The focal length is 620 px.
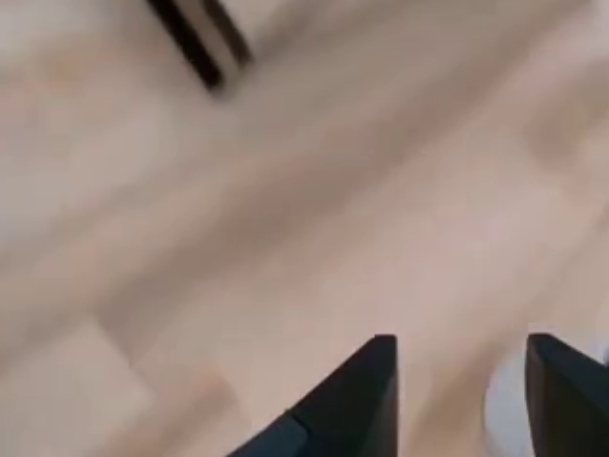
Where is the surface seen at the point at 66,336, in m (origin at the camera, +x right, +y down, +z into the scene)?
(-0.087, 0.041, 0.246)

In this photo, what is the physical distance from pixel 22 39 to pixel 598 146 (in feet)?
1.16

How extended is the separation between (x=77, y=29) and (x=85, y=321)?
11.9 cm

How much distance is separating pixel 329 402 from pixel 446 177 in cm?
28.5

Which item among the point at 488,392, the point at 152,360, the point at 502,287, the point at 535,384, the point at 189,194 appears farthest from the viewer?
the point at 502,287

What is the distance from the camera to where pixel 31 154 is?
256 millimetres

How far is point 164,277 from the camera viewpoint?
0.27 metres

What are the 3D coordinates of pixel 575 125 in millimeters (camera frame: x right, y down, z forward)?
(188, -72, 412)

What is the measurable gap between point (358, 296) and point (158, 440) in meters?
0.11

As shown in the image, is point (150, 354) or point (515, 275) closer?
point (150, 354)

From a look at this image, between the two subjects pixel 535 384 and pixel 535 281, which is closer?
pixel 535 384

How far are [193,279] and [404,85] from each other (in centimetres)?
16.3

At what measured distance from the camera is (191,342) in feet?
0.87

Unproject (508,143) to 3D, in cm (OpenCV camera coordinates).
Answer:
(12.7, -5.4, 37.6)

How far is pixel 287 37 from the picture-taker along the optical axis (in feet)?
1.05

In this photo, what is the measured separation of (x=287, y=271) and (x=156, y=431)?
0.09m

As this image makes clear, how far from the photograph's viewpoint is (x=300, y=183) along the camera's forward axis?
0.30 meters

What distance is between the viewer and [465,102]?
36.7 centimetres

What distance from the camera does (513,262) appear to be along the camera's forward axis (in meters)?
0.36

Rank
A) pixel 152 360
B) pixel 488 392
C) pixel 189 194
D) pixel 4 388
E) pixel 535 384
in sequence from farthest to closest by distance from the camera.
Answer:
pixel 488 392 > pixel 189 194 > pixel 152 360 > pixel 4 388 > pixel 535 384

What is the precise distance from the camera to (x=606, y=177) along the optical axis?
415 millimetres

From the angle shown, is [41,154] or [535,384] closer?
[535,384]

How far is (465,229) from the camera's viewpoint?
34.6cm
